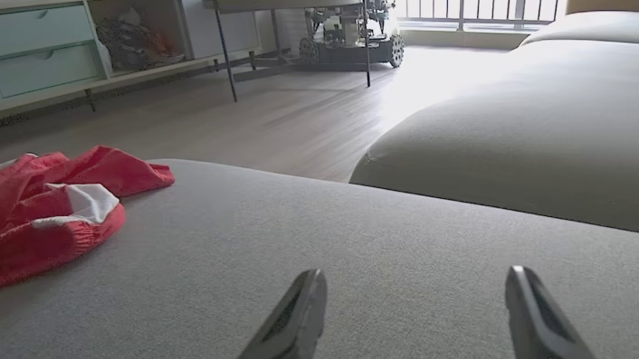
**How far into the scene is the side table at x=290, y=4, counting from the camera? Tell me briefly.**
About 7.6 ft.

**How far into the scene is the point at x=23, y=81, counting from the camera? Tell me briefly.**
It's about 6.4 ft away.

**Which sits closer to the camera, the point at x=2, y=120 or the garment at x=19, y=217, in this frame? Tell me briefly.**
The garment at x=19, y=217 is in front.

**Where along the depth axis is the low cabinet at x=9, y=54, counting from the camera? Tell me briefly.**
Roughly 6.1 ft.

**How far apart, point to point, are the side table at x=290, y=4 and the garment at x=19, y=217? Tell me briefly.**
Roughly 7.0 ft.

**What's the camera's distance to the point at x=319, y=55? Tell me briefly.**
9.6 ft or so.

